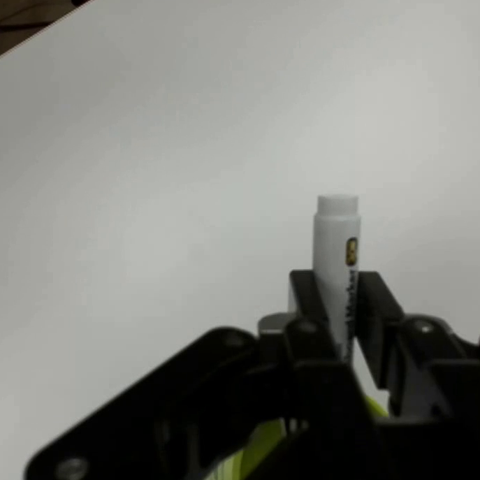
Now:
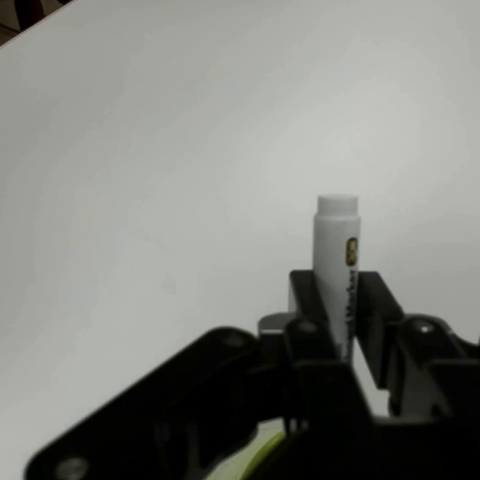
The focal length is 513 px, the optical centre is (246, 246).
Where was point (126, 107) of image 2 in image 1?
[159, 95]
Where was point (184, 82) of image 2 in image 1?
[214, 73]
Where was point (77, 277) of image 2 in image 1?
[107, 253]
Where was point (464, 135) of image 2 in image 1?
[479, 137]
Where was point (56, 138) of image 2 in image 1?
[93, 122]
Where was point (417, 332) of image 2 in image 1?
on the gripper
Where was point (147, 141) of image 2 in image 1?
[176, 129]
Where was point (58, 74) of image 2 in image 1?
[97, 60]
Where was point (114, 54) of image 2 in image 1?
[150, 43]
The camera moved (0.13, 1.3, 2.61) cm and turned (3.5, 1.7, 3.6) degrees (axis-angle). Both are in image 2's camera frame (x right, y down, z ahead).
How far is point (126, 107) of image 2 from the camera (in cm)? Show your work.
Match in image 1: (159, 95)
Lens distortion: small
Corrected for the turn = (159, 95) rotated by (-3.5, -1.7, -3.6) degrees = (136, 134)
Parallax in y = 134 − 107 = 27 px
Pixels from centre = 134 − 246 = -112 px
Depth = (focal length × move down − pixels from centre × move ahead) / parallax = (513 × 1.3 − (-112) × 2.61) / 27 = (666.9 − (-292.32)) / 27 = 959.22 / 27 = 35.5 cm
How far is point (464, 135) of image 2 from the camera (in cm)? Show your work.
Match in image 1: (479, 137)
Lens distortion: small
Corrected for the turn = (479, 137) rotated by (-3.5, -1.7, -3.6) degrees = (452, 157)
Parallax in y = 157 − 135 = 22 px
Pixels from centre = 157 − 246 = -89 px
Depth = (focal length × move down − pixels from centre × move ahead) / parallax = (513 × 1.3 − (-89) × 2.61) / 22 = (666.9 − (-232.29)) / 22 = 899.19 / 22 = 40.9 cm
